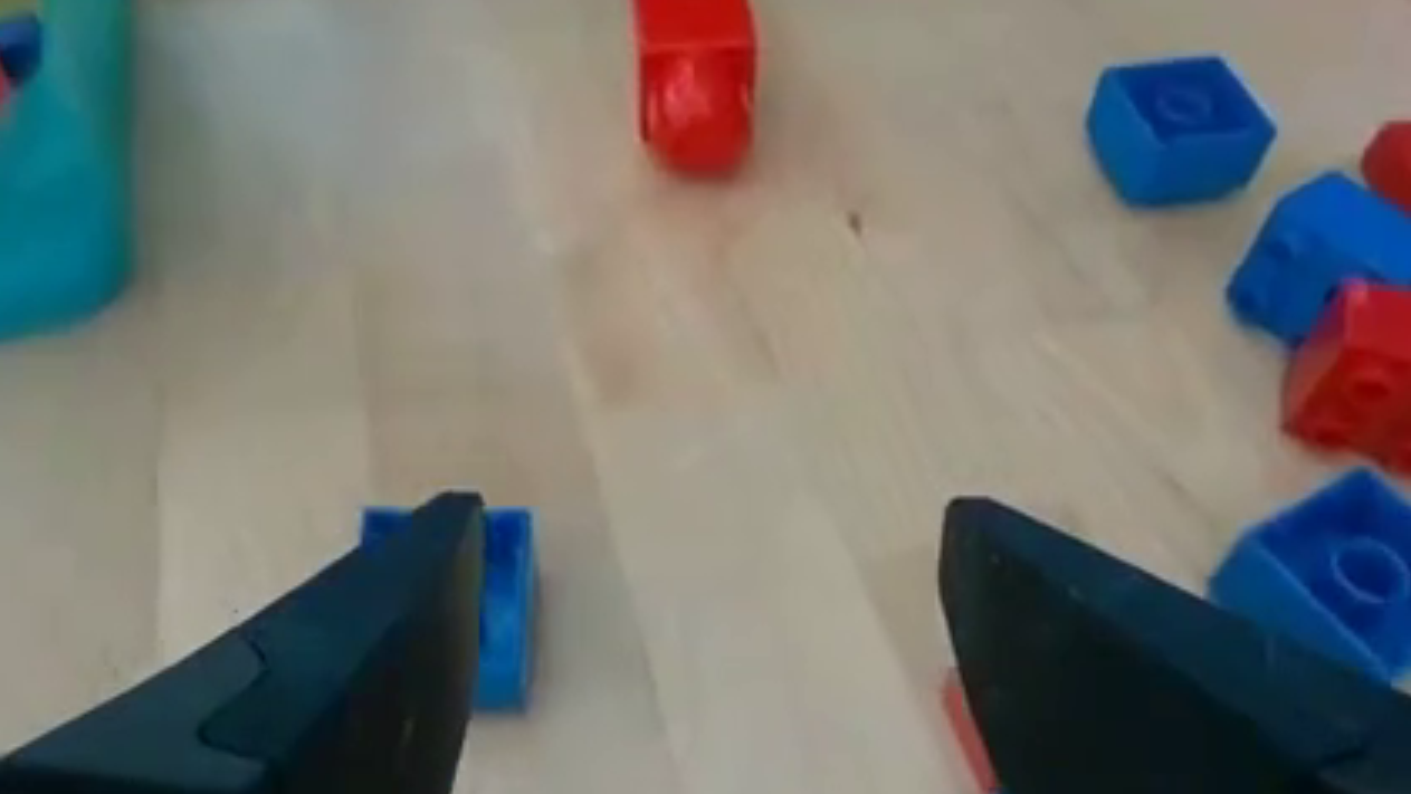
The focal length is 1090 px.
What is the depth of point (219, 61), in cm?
33.3
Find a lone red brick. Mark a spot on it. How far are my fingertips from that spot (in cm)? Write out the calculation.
Where the fingertips would meet: at (723, 559), depth ≈ 11.0 cm
Lone red brick: at (688, 61), depth ≈ 27.9 cm
Forward = object depth - fingertip depth = 27.9 - 11.0 = 16.9 cm
Right of the fingertips ≈ 0.7 cm
Down from the fingertips ≈ -9.8 cm
Straight-line distance = √(forward² + right² + down²) = √(16.9² + 0.7² + (-9.8)²) = 19.5 cm
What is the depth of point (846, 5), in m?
0.340
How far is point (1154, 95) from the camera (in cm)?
27.6
